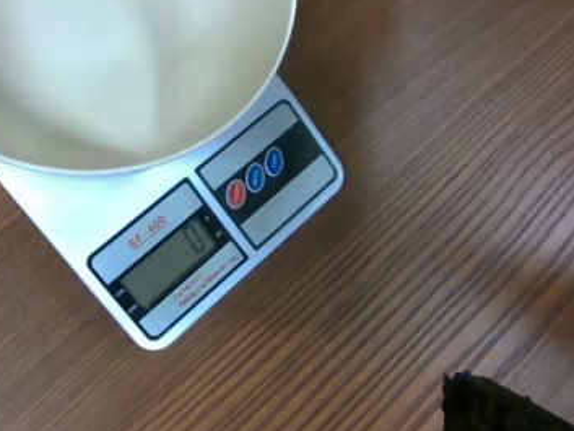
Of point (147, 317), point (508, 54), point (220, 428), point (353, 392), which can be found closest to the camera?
point (147, 317)

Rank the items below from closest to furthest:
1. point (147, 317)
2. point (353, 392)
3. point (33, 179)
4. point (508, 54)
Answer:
point (33, 179)
point (147, 317)
point (353, 392)
point (508, 54)

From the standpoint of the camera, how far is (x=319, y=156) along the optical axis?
30.4 cm

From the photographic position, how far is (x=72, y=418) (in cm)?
25.8

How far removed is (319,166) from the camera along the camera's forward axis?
30.4 centimetres

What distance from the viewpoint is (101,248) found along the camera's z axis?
0.251 m

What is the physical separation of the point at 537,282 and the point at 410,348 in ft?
0.338

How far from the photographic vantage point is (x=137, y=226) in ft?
0.848

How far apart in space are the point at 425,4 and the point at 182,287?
24.7 centimetres

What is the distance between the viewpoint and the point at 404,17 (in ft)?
1.166

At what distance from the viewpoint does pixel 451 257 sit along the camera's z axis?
348mm

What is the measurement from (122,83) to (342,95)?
142 millimetres

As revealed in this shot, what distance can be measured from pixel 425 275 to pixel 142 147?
19.4 centimetres

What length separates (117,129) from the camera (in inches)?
9.55

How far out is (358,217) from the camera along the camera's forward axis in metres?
0.328

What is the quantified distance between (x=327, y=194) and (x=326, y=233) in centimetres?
2.6

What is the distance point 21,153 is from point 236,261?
126mm

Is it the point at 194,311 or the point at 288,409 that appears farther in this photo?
the point at 288,409

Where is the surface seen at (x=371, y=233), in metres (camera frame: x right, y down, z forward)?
(0.050, 0.011, 0.330)

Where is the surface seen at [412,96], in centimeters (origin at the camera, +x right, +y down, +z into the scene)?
(7.8, -7.6, 35.1)

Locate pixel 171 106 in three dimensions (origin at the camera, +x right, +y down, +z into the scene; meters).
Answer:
(-0.056, -0.053, 0.250)

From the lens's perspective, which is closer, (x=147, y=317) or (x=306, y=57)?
(x=147, y=317)
